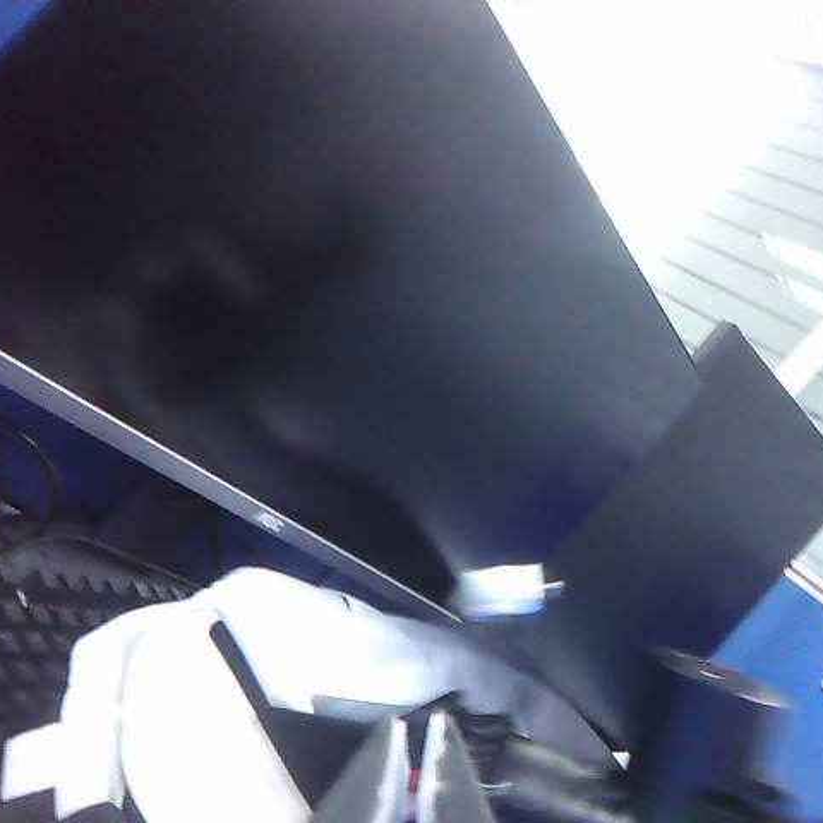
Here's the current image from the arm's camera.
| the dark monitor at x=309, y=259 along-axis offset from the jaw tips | 42.6 cm |
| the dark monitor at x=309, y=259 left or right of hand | Left |
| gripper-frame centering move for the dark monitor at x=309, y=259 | Left 11.4 cm, down 7.9 cm |
